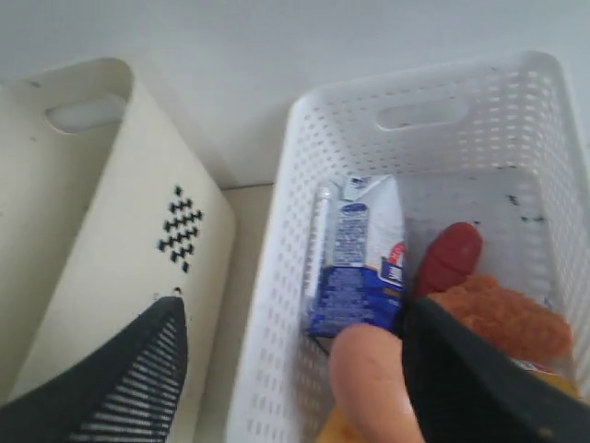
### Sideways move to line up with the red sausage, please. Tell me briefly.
Probably 0.086 m right.

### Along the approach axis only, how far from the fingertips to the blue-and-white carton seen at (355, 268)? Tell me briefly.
About 0.119 m along the axis.

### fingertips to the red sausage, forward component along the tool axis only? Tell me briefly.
0.127 m ahead.

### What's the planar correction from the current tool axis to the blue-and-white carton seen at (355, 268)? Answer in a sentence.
The gripper should go 0.034 m right and 0.046 m down.

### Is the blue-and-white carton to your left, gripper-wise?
No

